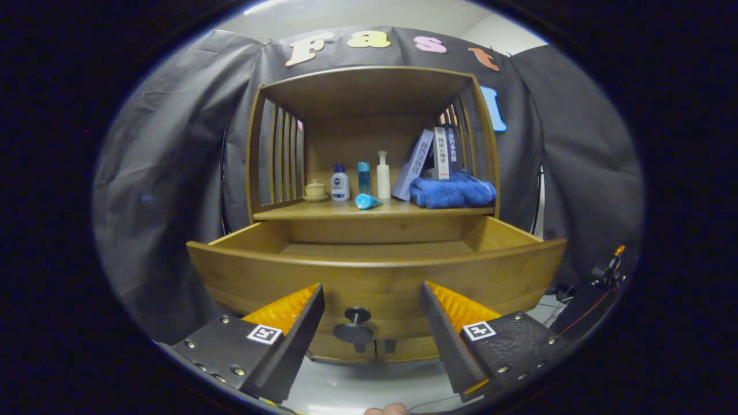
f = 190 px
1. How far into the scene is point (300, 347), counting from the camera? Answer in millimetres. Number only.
74
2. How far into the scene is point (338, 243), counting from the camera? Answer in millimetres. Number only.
488
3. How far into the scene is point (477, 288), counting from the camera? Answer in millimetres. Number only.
150
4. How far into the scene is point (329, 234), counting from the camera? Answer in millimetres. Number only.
480
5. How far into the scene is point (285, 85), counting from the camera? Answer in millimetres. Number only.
353
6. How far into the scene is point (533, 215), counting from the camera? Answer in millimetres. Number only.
730
